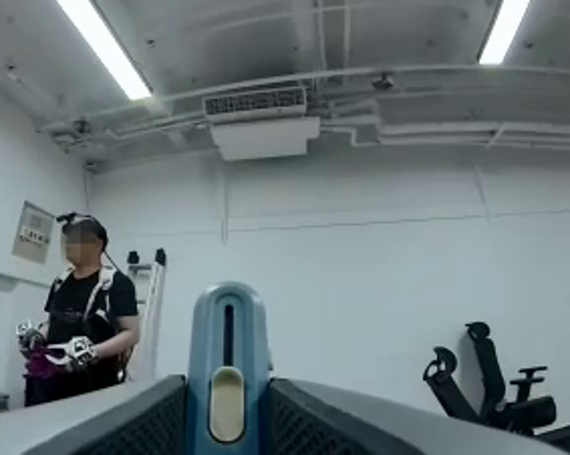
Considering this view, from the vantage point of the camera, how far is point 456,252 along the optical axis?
232.9 centimetres

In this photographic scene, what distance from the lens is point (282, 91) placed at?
2.18 meters

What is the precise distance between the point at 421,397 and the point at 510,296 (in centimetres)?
103.1

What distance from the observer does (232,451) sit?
0.282 ft

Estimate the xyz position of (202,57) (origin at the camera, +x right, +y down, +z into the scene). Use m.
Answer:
(-0.525, -1.166, 1.888)

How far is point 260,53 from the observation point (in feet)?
6.30

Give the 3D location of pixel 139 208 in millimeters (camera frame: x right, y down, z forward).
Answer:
(-1344, -187, 2653)

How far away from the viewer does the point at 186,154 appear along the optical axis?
2866 mm

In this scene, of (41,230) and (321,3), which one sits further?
(41,230)

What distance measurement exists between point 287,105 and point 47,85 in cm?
184.4

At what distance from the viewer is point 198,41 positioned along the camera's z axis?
5.789 feet

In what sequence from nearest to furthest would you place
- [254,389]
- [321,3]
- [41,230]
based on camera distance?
[254,389] → [321,3] → [41,230]

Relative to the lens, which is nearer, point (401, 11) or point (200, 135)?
point (401, 11)

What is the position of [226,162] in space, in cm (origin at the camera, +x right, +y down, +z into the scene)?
(-53.3, -61.5, 279.3)

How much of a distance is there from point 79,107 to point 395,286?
286.6 cm

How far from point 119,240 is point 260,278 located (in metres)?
1.35

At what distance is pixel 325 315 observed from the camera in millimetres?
2204

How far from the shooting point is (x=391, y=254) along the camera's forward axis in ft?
7.74

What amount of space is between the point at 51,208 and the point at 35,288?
0.77 metres

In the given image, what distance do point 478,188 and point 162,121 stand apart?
2719mm

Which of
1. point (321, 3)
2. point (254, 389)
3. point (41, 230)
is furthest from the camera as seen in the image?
point (41, 230)

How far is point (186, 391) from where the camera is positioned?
0.306ft
